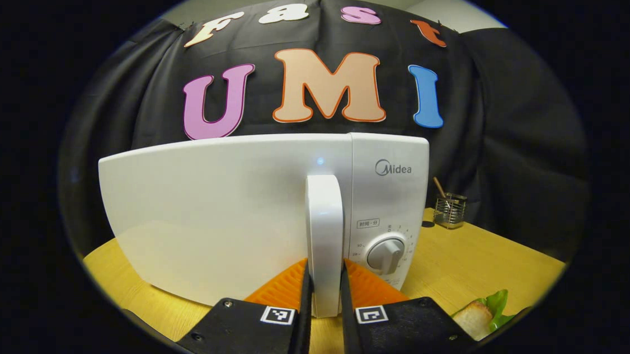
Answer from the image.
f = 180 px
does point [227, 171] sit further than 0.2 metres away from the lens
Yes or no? No.
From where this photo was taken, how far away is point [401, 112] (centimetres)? The camera is 52.0 centimetres from point [401, 112].
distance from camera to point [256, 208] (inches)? It's 5.1 inches away.
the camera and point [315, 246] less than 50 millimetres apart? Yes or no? No.
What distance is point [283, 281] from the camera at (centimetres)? Point [283, 281] sits about 10.2 centimetres away.
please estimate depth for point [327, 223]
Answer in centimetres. The depth is 9.8 centimetres.
